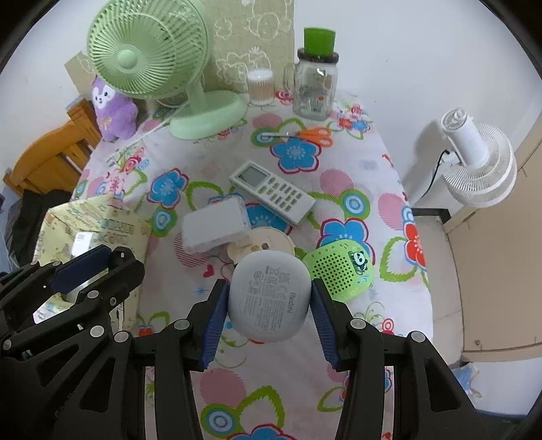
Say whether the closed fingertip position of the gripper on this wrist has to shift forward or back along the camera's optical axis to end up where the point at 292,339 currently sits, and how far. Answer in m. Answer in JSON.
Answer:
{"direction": "forward", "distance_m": 0.084}

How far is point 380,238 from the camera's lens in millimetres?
257

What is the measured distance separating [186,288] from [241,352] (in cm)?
10.4

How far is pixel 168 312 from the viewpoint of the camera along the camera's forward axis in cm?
23.0

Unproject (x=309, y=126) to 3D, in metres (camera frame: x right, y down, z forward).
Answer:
(0.077, -0.201, 0.356)

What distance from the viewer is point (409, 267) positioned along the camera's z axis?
237 mm

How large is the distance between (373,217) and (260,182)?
168 mm

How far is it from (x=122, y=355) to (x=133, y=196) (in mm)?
333

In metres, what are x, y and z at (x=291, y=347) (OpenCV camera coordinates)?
(0.025, 0.130, 0.209)

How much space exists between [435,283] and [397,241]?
1049mm

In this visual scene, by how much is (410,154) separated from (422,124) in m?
0.15

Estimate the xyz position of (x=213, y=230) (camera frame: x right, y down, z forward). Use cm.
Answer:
(-6.4, -0.1, 23.5)

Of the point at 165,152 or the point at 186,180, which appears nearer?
the point at 186,180

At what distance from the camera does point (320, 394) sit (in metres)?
0.18

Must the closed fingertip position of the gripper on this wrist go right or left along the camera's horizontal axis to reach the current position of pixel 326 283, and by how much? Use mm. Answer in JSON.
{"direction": "right", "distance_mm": 65}

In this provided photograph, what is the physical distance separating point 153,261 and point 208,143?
0.752 feet

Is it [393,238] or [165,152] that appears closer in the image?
[393,238]

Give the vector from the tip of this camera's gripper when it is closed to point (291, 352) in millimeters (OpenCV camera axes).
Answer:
(23, 100, 77)

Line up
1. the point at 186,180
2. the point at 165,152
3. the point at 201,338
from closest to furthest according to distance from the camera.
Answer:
the point at 201,338
the point at 186,180
the point at 165,152

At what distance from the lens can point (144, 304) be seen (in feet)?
0.77

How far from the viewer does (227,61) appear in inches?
13.68

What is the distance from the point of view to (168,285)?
9.63 inches

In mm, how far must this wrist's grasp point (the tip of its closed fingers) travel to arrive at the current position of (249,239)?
134

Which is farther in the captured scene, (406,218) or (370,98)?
(370,98)

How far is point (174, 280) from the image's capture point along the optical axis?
0.25 m

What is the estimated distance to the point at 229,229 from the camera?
233mm

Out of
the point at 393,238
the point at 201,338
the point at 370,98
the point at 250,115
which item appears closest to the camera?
the point at 201,338
